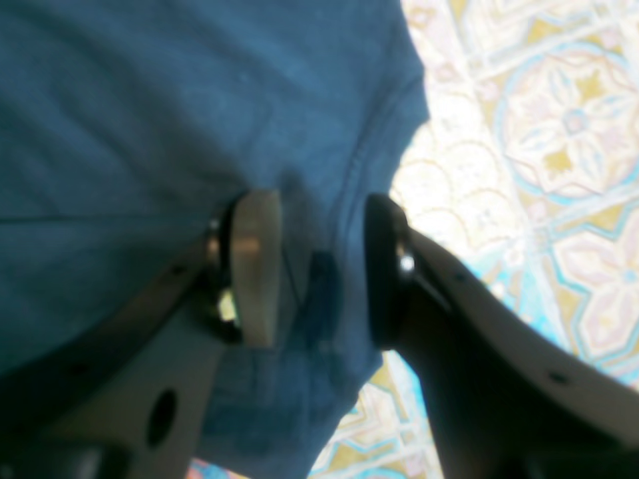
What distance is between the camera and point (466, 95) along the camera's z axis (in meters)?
0.204

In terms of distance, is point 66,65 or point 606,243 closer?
point 66,65

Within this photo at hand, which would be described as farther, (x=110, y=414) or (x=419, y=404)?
(x=419, y=404)

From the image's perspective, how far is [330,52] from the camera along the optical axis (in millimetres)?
182

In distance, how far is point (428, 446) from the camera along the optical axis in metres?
0.205

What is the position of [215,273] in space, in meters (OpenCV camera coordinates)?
(-0.024, 0.008, 0.085)

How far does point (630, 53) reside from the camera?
20.2 centimetres

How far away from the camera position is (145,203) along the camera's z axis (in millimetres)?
176

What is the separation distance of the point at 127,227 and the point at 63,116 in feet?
0.195

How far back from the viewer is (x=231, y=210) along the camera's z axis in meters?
0.092

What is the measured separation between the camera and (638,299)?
20.3 centimetres

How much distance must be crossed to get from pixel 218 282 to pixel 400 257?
0.141 ft

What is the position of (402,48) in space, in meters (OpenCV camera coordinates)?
(0.045, -0.103, 0.197)

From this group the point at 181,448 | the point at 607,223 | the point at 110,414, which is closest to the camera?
the point at 110,414

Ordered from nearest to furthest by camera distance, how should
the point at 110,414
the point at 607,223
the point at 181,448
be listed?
1. the point at 110,414
2. the point at 181,448
3. the point at 607,223

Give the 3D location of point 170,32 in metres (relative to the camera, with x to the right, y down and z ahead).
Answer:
(-0.075, -0.103, 0.181)

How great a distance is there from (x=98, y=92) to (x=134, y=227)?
0.066 metres

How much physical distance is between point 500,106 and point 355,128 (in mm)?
88

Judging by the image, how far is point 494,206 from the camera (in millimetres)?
204

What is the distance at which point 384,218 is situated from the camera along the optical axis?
0.307 ft

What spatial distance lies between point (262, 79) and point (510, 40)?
0.462 ft

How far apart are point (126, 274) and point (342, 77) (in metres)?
0.142

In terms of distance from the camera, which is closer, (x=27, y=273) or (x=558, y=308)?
(x=27, y=273)
